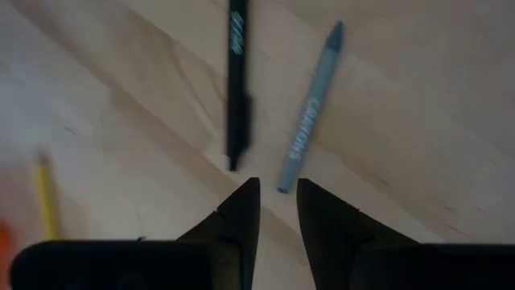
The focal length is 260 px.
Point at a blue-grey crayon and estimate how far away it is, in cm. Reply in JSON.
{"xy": [326, 68], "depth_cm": 13.2}
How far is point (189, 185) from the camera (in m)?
0.168
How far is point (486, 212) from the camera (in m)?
0.123
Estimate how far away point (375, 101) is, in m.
0.131
